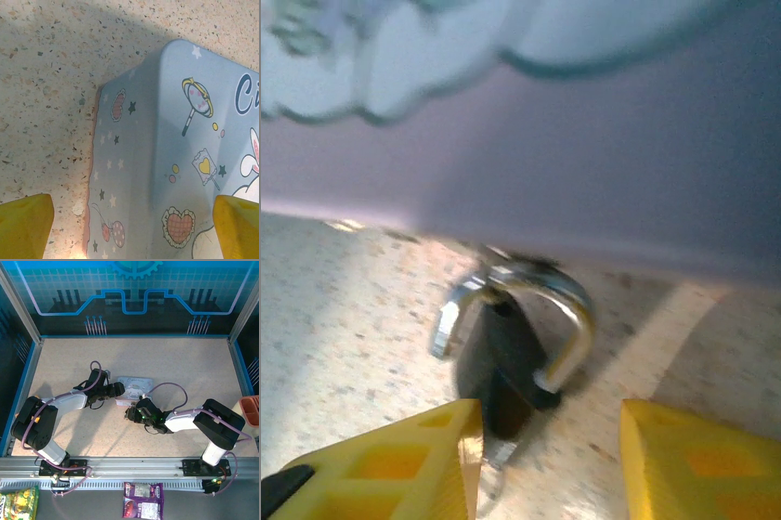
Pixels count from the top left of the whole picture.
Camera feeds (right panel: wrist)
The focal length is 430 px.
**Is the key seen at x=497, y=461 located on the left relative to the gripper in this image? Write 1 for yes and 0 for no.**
1

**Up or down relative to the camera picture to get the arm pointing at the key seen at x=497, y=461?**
Down.

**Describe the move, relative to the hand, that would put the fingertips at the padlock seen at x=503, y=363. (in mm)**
Left by 10 millimeters, up by 13 millimeters, forward by 4 millimeters.

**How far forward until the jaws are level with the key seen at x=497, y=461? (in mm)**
About 8 millimeters.

